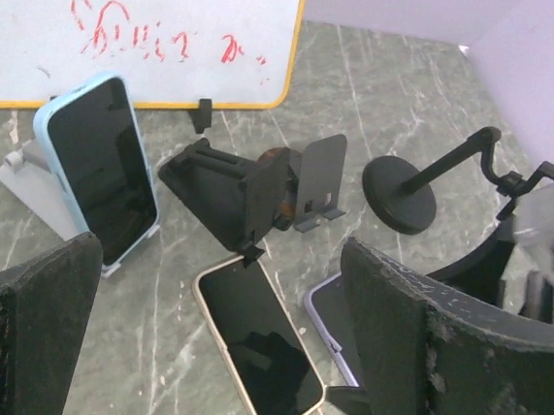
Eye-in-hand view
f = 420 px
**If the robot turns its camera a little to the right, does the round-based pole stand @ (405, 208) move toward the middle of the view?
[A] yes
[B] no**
[A] yes

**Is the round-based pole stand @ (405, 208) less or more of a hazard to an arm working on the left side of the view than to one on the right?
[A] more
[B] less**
[B] less

